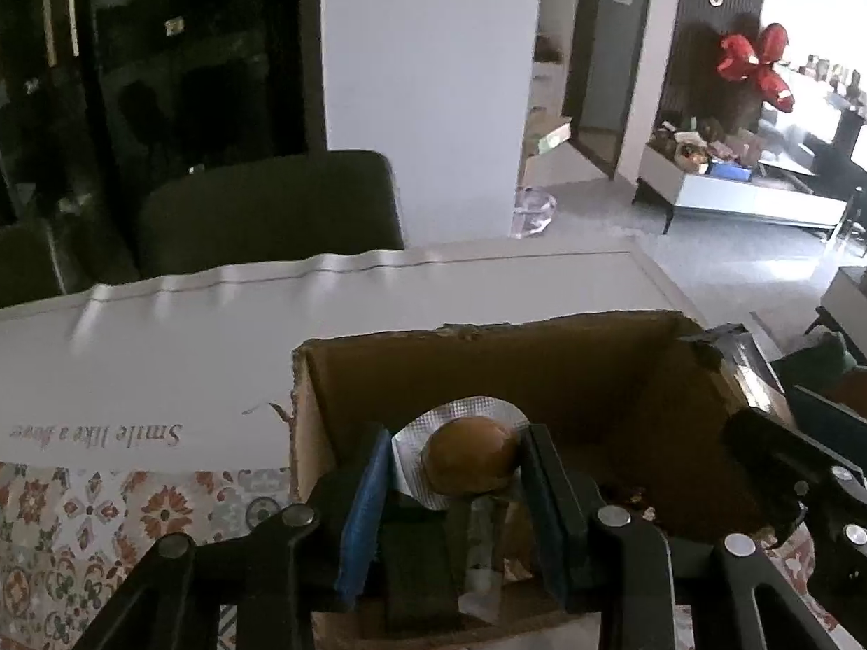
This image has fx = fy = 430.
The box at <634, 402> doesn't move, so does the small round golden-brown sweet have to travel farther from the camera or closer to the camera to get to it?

farther

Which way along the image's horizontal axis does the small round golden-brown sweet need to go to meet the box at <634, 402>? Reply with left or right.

right

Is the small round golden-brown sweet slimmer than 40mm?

yes

